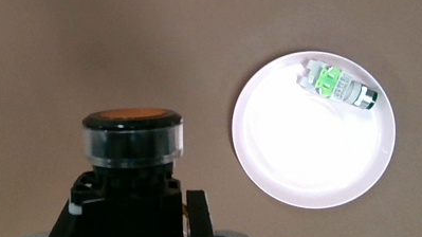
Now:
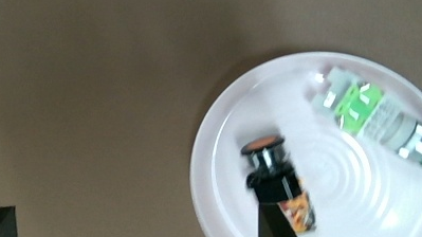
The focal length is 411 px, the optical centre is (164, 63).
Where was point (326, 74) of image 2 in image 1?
[306, 64]
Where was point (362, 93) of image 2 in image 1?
[329, 72]
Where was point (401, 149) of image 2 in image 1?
[355, 102]
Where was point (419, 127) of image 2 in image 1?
[363, 87]
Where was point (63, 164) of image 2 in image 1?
hidden
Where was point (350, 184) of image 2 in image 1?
[329, 128]
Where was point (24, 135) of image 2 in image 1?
hidden
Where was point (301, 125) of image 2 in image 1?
[296, 97]
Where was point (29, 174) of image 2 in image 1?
hidden
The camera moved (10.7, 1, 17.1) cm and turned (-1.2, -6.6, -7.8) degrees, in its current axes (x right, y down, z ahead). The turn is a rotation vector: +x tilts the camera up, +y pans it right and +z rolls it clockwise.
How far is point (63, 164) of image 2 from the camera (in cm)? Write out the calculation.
Same point in image 1: hidden, so can't triangulate
Depth ≈ 36.6 cm
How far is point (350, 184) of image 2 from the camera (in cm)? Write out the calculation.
Same point in image 1: (329, 128)
Lens distortion: small
Without the rotation = (329, 128) rotated by (1.2, 6.6, 7.8) degrees = (375, 149)
Disparity in y = 149 - 184 = -35 px
Pixels from centre = 149 - 63 = 86 px
Depth = (focal length * move down - pixels from centre * move ahead) / disparity = (411 * 1 - 86 * 17.1) / (-35) = (411 - 1470.6) / (-35) = -1059.6 / (-35) = 30.3 cm
